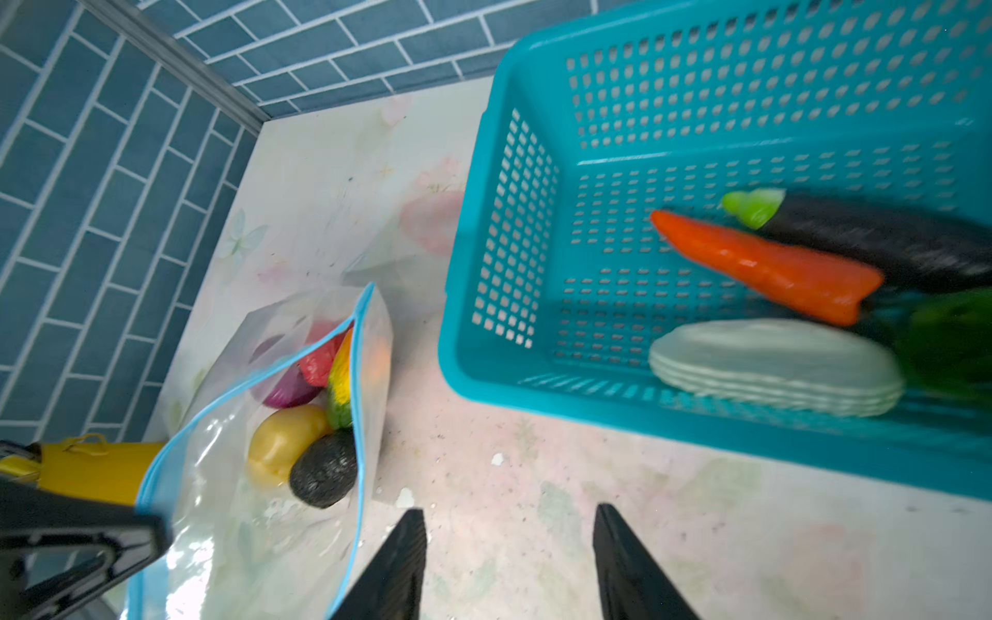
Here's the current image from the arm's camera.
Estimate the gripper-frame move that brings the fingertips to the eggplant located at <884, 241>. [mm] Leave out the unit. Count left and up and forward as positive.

-232, 35, 146

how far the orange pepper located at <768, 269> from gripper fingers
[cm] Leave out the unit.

23.6

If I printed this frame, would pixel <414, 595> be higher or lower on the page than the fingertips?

Lower

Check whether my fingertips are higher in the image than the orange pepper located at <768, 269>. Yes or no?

No

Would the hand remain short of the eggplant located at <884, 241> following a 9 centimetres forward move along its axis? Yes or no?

Yes

